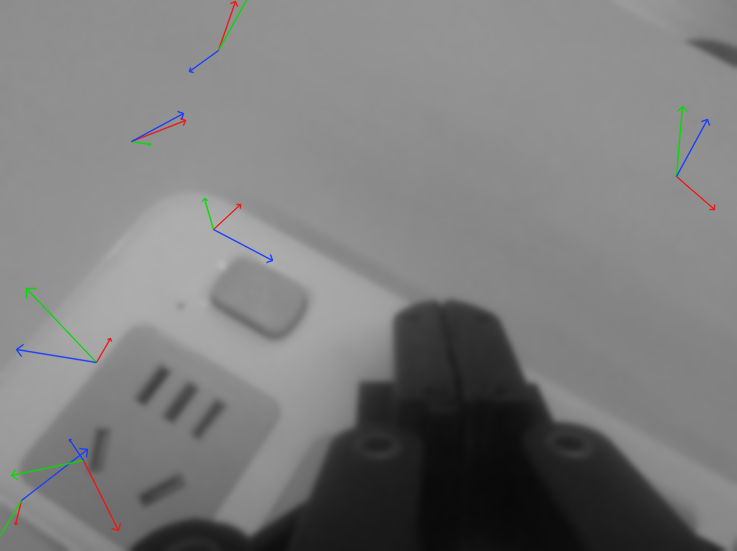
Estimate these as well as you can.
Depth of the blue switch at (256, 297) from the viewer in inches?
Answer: 4.6 inches
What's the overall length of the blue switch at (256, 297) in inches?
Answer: 0.7 inches
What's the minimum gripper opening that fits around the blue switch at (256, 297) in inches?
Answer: 0.5 inches
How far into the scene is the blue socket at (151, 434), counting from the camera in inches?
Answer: 4.2 inches
